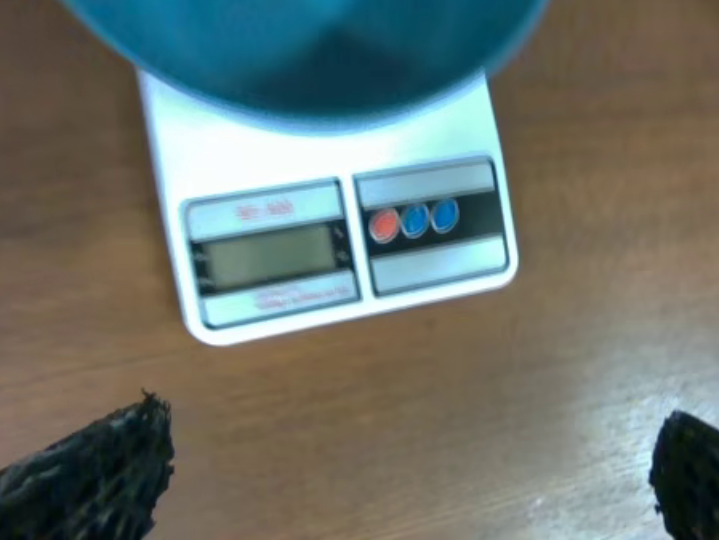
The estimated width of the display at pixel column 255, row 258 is 0.021 meters.
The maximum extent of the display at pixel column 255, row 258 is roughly 0.053 meters.
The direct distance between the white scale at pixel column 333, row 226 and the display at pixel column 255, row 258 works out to 0.037 meters.
